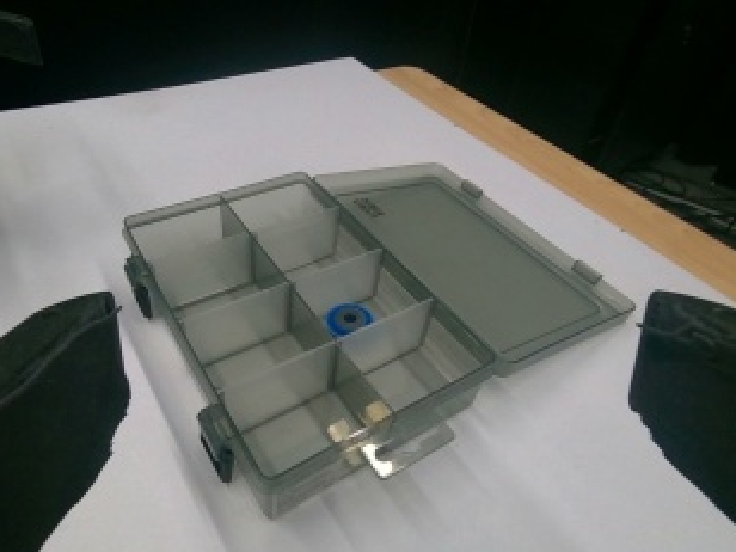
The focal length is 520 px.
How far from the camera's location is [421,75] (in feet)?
2.293

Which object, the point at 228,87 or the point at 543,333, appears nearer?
the point at 543,333

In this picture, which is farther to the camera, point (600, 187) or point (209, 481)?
point (600, 187)

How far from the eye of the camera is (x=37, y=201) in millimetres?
376

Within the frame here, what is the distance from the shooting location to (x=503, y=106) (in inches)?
61.60

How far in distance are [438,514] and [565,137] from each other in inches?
58.54

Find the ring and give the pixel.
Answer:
(352, 319)

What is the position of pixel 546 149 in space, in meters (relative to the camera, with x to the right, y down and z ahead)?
(0.186, -0.133, 0.561)

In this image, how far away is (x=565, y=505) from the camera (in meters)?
0.257

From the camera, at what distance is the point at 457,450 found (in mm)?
270

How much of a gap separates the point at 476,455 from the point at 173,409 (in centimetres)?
15.8

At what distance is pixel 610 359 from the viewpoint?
0.331 meters

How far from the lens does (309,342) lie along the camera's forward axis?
0.952ft

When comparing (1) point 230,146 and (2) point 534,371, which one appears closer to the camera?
(2) point 534,371

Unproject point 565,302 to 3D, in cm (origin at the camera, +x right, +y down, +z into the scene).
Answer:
(13.0, 1.8, 35.6)

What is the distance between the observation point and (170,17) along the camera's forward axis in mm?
797

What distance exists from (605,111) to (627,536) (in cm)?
145.2

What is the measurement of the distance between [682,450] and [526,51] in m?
1.556
